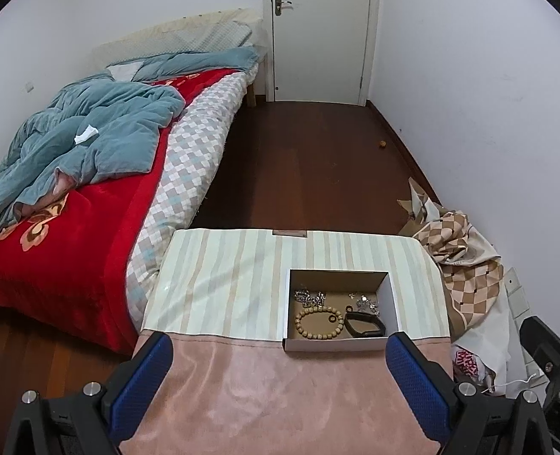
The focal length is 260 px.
[request] For this photo, is the spot at 192,354 or the spot at 296,73 closer to the camera? Use a full sentence.
[reply] Between the spot at 192,354 and the spot at 296,73, the one that comes first in depth is the spot at 192,354.
[request] Say whether the spot at 420,57 sits closer to the lens than the spot at 402,53 does.
[reply] Yes
[request] Do you think the spot at 465,163 or the spot at 284,32 is closer to the camera? Use a full sentence.
[reply] Comparing the spot at 465,163 with the spot at 284,32, the nearer to the camera is the spot at 465,163.
[request] distance camera the spot at 120,107
Use a full sentence.
[reply] The picture puts the spot at 120,107 at a depth of 78.9 cm.
[request] If you measured straight from the spot at 465,163 to the spot at 120,107 with a ruler, what would you get? Use a full sentence.
[reply] The straight-line distance between the spot at 465,163 and the spot at 120,107 is 144.5 cm.
[request] Measure the straight-line distance from the spot at 402,53 to the spot at 284,32. Use a full sentence.
[reply] The estimated distance from the spot at 284,32 to the spot at 402,53 is 93.6 cm.
